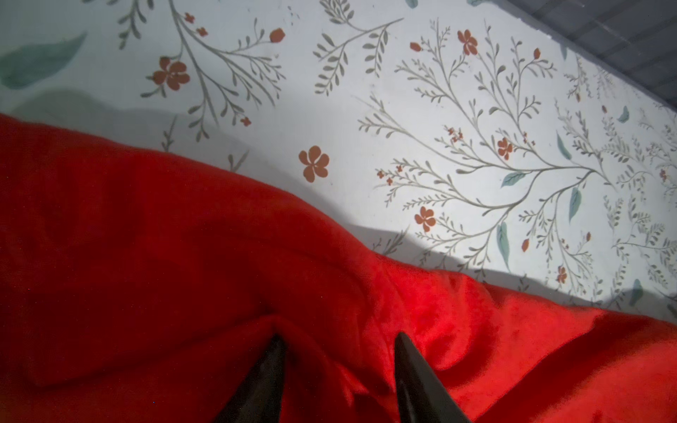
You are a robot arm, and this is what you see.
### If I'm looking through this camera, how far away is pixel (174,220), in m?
0.083

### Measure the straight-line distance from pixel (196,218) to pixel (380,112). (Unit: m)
0.108

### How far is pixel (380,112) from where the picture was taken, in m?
0.139

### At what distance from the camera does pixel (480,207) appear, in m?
0.162

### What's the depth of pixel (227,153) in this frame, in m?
0.107

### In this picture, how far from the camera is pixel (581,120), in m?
0.216

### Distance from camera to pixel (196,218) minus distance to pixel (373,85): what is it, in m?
-0.053

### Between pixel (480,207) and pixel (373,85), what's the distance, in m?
0.104

